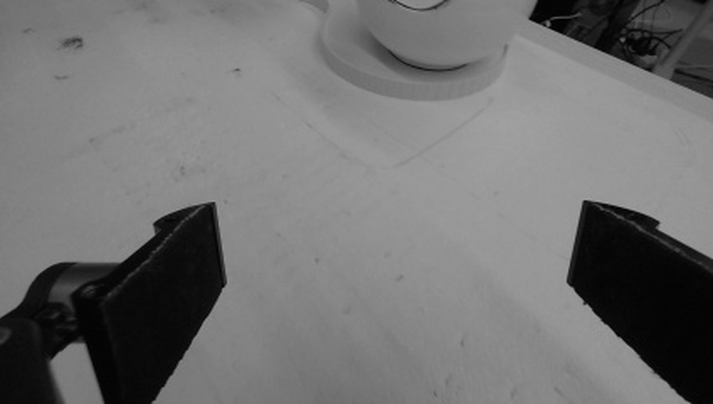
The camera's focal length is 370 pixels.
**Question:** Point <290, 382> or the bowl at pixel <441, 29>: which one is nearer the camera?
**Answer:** point <290, 382>

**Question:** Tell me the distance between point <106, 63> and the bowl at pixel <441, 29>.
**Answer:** 27.3 cm

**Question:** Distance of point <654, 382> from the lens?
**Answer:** 16.2 cm

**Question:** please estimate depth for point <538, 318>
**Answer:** 17.8 cm

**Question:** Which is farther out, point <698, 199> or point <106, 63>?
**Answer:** point <106, 63>

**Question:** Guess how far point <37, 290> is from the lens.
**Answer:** 6.9 cm

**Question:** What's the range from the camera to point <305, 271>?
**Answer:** 19.0 cm

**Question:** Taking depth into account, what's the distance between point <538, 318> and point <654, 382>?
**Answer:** 5.2 cm

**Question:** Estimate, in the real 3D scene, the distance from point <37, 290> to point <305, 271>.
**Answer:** 12.7 cm

